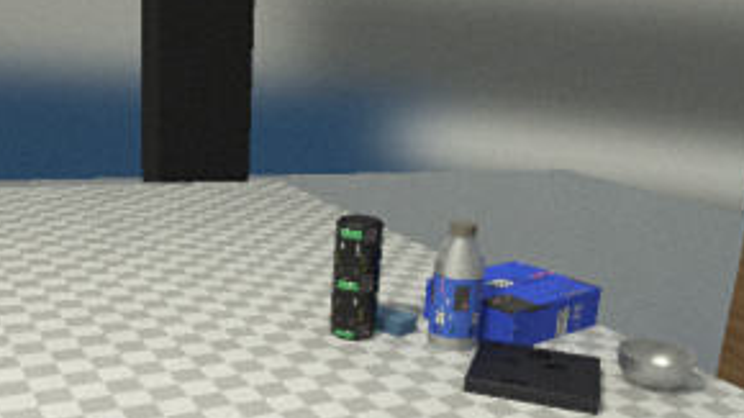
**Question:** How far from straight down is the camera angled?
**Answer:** 78 degrees

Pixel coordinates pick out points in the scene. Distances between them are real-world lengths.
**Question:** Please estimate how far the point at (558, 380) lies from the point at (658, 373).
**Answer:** 10 centimeters

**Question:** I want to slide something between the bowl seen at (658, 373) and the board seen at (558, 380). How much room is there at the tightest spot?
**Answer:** 2 centimeters

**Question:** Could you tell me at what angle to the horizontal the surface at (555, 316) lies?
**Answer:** 89 degrees

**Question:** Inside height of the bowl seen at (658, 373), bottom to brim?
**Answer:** 3 centimeters

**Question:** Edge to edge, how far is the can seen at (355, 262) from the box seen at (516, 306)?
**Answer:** 8 centimeters

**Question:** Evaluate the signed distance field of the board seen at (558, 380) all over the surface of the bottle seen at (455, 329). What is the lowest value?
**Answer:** 1 centimeter

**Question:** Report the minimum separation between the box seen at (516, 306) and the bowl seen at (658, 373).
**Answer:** 10 centimeters

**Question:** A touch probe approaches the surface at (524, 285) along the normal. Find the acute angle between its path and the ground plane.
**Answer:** 90 degrees

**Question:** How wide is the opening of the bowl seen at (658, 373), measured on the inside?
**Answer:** 7 centimeters

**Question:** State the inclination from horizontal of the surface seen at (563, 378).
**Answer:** 2 degrees

